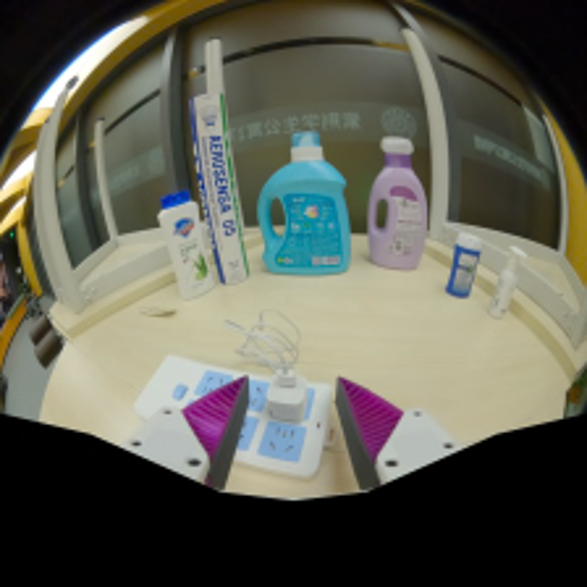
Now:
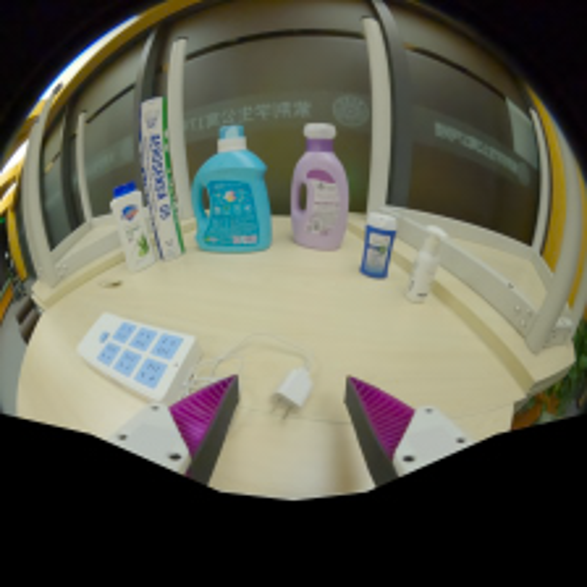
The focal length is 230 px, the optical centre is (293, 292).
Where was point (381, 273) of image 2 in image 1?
[465, 292]
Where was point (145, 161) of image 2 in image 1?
[203, 165]
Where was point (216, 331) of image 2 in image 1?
[333, 370]
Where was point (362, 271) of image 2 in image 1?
[448, 290]
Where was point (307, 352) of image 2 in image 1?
[437, 381]
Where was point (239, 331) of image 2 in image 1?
[361, 368]
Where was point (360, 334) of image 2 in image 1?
[470, 355]
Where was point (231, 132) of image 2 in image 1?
[306, 140]
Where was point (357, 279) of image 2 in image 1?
[443, 298]
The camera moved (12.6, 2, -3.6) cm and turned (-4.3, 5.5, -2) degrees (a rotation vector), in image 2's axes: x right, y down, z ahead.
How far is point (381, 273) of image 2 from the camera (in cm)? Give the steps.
Same point in image 1: (465, 292)
Lens distortion: too large to triangulate
Estimated depth ≈ 40.0 cm
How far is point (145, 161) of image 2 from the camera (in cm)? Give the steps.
Same point in image 1: (203, 165)
Lens distortion: too large to triangulate
Estimated depth ≈ 33.6 cm
